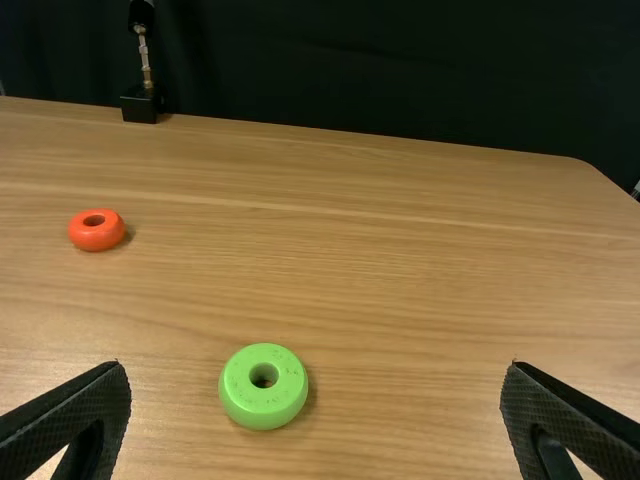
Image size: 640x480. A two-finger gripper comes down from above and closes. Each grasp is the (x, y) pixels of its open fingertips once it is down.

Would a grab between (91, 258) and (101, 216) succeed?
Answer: Yes

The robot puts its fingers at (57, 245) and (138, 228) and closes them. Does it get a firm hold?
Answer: Yes

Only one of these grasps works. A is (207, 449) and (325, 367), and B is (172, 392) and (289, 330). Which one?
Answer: A

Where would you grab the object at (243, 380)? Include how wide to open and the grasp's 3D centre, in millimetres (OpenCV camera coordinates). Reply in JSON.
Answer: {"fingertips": [[201, 391], [323, 394]], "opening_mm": 74, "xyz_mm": [-31, 93, 237]}

